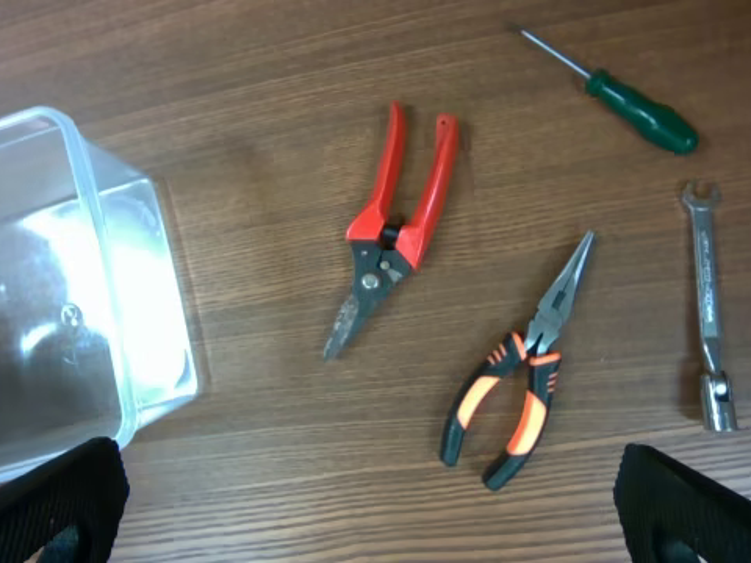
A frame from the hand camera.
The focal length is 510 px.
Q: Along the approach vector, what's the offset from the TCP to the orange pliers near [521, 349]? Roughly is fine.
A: Estimated 19 centimetres.
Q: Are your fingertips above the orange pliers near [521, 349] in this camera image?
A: No.
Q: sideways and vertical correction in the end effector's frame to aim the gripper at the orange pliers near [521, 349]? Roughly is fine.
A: Move 9 centimetres right and 9 centimetres down.
